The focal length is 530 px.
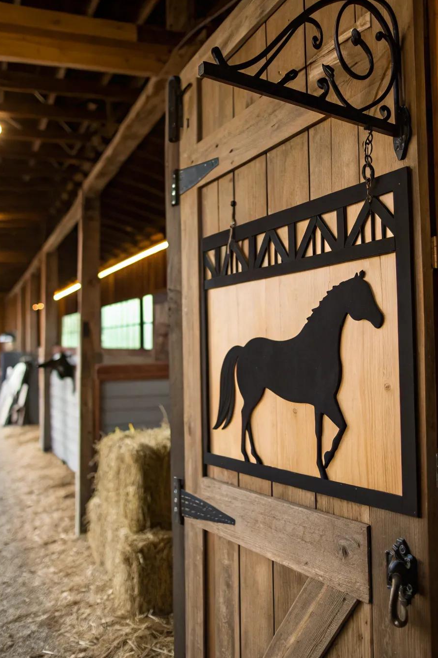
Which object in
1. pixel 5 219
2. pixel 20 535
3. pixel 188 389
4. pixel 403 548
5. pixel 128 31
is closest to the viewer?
pixel 403 548

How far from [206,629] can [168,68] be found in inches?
99.4

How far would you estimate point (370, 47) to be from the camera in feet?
4.19

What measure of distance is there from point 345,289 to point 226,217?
613 mm

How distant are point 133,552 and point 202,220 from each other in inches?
80.9

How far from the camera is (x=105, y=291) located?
36.8ft

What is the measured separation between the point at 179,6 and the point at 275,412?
2258 millimetres

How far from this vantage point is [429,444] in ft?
3.70

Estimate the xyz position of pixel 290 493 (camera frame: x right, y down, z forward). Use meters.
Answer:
(0.20, 0.46, 1.49)

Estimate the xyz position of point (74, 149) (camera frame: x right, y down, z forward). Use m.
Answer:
(-1.25, -1.56, 4.66)

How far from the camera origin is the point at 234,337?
1736 mm

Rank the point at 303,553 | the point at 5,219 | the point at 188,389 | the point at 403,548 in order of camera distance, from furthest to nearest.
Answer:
the point at 5,219 → the point at 188,389 → the point at 303,553 → the point at 403,548

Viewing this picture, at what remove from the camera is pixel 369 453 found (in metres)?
1.25

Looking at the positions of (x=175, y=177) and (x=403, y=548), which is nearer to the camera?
(x=403, y=548)

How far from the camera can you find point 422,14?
119 centimetres

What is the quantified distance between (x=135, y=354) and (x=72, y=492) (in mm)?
1531

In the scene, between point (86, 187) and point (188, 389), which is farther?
point (86, 187)

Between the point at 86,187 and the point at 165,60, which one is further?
the point at 86,187

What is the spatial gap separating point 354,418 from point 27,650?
239 cm

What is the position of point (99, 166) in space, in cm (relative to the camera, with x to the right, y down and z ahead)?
(-92, -124, 410)

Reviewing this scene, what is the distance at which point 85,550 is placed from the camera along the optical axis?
4.01m

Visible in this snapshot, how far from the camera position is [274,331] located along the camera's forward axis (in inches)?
61.5

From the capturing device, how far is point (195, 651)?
187cm
